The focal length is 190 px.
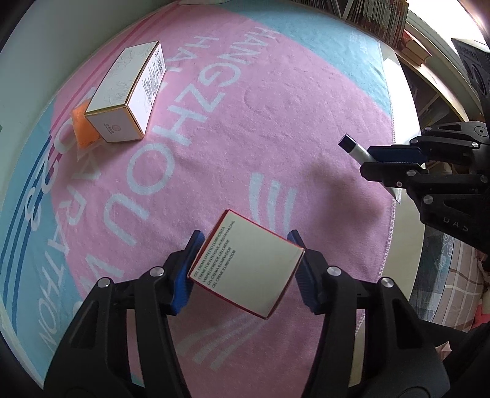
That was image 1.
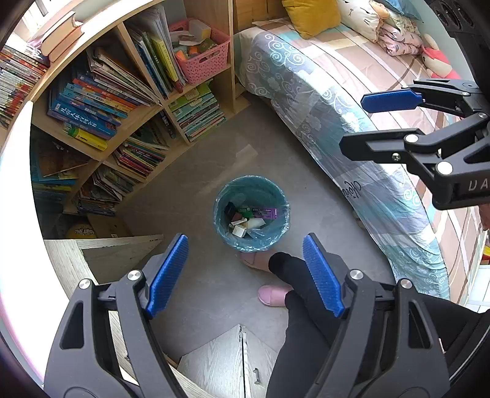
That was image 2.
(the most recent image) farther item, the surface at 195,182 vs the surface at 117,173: The surface at 195,182
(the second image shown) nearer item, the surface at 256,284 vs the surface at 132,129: The surface at 132,129
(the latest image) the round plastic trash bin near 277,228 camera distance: 63.5 cm
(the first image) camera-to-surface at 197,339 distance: 10.9 cm
